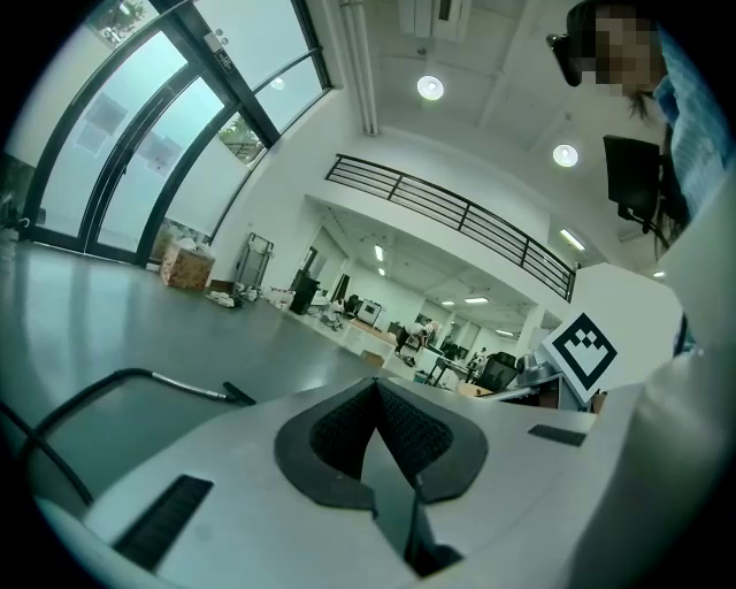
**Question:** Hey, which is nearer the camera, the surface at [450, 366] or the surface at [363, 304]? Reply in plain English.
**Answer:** Of the surface at [450, 366] and the surface at [363, 304], the lower depth value goes to the surface at [450, 366].

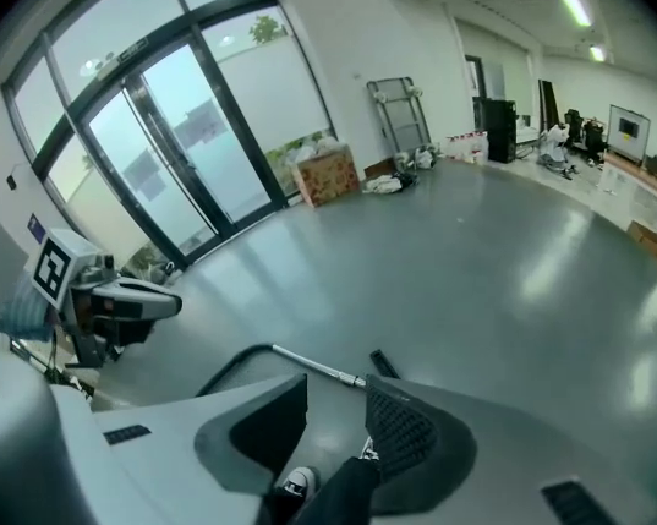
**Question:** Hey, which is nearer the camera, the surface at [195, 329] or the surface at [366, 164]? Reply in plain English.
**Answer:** Of the surface at [195, 329] and the surface at [366, 164], the lower depth value goes to the surface at [195, 329].

